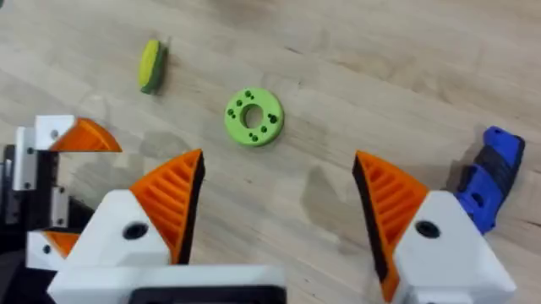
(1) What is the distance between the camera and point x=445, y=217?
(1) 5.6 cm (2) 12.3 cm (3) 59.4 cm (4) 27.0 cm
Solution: (2)
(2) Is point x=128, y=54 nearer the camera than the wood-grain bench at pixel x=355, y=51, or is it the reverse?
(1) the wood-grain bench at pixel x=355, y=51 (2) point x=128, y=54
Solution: (1)
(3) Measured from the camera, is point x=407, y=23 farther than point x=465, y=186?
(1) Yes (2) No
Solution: (1)
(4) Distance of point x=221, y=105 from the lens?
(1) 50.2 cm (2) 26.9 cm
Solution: (1)
